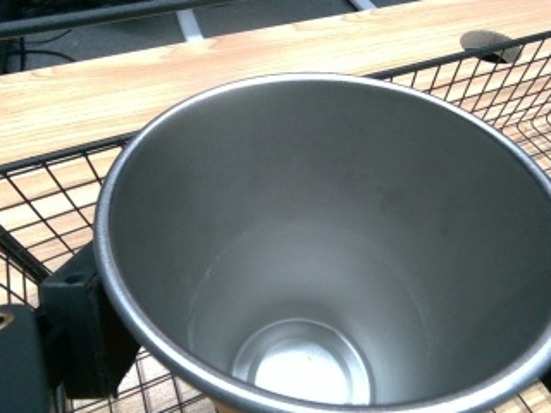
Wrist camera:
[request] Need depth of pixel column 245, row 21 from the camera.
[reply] 151.3 centimeters
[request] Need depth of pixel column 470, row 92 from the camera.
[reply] 27.3 centimeters
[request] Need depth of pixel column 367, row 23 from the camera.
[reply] 32.5 centimeters
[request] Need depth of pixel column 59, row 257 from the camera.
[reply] 18.9 centimeters
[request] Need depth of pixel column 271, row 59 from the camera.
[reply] 29.2 centimeters
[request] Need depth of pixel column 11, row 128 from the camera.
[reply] 24.2 centimeters
